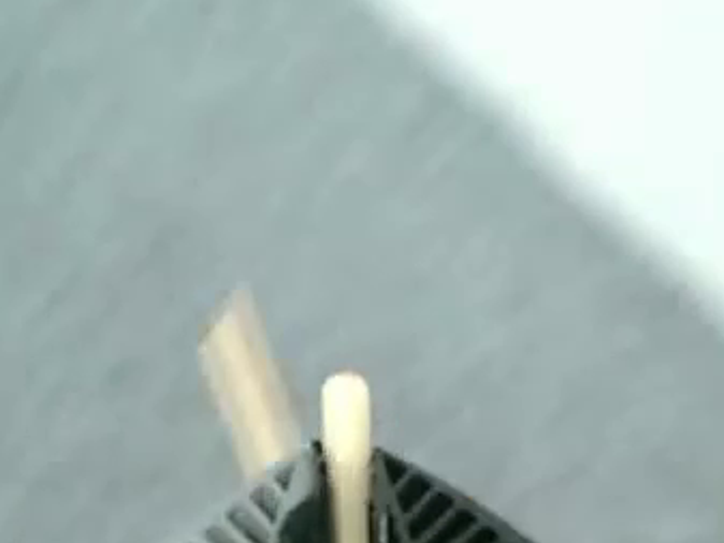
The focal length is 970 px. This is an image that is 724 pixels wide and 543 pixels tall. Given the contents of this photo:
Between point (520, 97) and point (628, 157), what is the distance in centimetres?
5.6

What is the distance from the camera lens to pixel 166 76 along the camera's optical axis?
376mm

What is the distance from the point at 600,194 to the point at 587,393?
9.9cm

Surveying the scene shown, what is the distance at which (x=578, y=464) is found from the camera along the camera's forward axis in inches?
15.09

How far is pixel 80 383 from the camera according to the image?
32.1 centimetres

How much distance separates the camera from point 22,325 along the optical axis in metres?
0.321

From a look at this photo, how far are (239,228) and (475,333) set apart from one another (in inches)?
4.01

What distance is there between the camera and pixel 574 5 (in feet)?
1.362

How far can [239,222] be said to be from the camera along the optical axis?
0.366m

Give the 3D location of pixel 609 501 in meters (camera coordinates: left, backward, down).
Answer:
(-0.099, -0.383, 0.092)

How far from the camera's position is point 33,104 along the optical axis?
35.1 centimetres

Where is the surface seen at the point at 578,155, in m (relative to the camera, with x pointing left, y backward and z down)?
(-0.100, -0.450, -0.053)

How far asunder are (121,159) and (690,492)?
26.4cm

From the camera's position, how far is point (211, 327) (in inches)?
13.63

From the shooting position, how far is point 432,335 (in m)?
0.380

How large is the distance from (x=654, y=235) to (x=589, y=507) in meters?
0.139

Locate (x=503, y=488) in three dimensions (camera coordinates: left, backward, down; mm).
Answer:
(-54, -367, 83)

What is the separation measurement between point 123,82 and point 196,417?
0.127 metres
